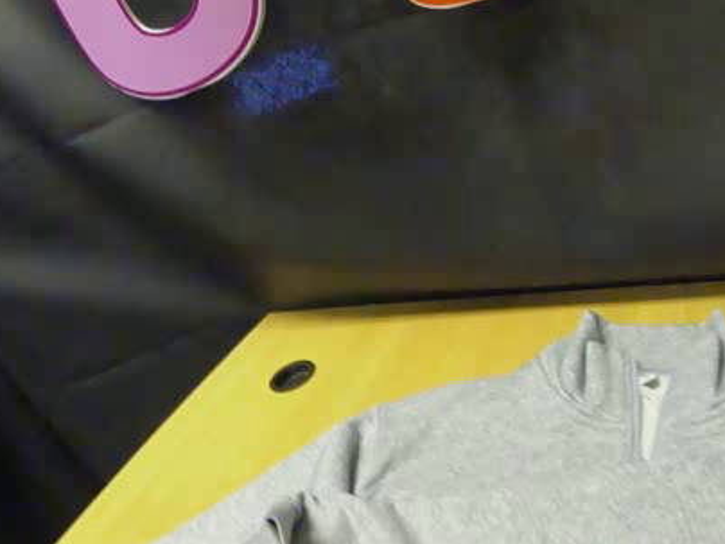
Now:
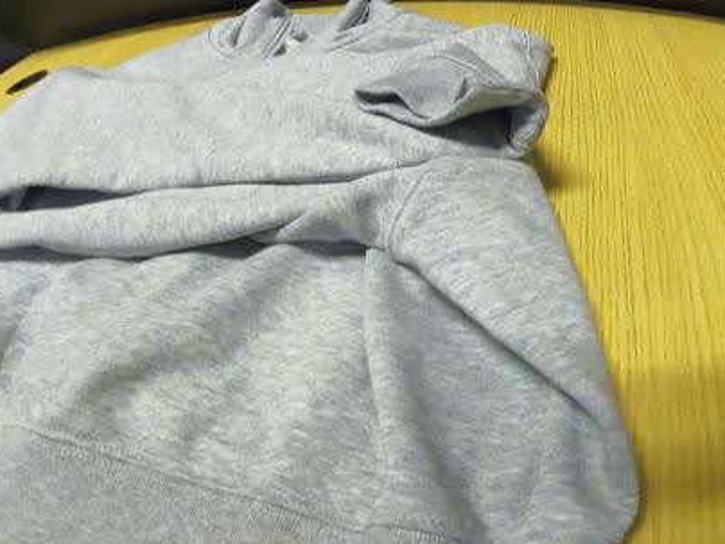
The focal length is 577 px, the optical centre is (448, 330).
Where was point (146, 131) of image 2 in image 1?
out of view
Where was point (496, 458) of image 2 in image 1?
out of view
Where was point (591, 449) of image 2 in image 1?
out of view
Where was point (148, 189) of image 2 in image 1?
out of view
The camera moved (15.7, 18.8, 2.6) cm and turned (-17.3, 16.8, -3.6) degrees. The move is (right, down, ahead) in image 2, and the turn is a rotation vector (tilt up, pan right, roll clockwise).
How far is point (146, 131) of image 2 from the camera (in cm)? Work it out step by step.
Same point in image 1: out of view, so can't triangulate
Estimated depth: about 25.5 cm
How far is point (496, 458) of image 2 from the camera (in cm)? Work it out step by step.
Same point in image 1: out of view, so can't triangulate
Estimated depth: about 16.8 cm
